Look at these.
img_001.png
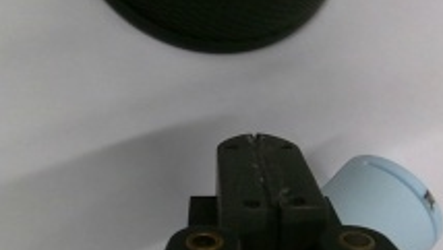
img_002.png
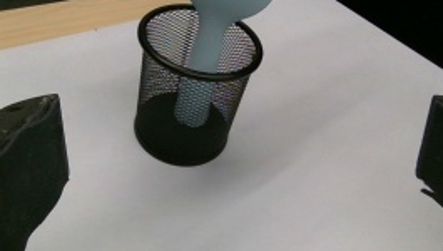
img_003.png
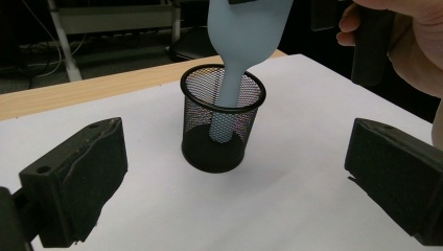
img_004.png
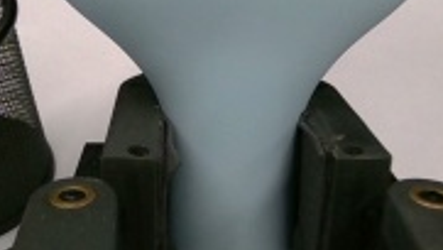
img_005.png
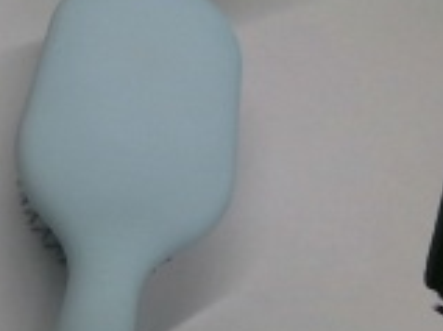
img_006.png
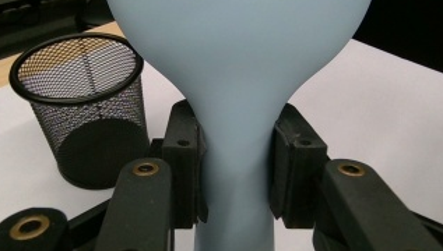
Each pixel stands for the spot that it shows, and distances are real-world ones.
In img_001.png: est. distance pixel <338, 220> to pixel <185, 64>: 2.7 in
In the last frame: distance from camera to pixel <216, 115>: 3.4 in
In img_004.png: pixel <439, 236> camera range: 2.7 in
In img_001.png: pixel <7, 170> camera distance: 4.5 in
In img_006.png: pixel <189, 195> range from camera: 3.1 in
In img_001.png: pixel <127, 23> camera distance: 5.1 in
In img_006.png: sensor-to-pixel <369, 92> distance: 14.9 in
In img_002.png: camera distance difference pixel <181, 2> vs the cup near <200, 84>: 10.9 in
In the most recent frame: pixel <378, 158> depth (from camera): 11.9 in
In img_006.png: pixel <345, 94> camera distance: 14.6 in
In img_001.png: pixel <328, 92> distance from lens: 5.5 in
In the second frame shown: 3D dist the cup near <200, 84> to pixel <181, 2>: 12.5 in
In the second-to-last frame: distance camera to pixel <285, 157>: 10.4 in
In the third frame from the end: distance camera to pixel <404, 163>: 11.2 in
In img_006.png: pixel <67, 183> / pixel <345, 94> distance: 12.5 in
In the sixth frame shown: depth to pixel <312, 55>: 3.0 in
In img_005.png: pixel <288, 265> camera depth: 9.0 in
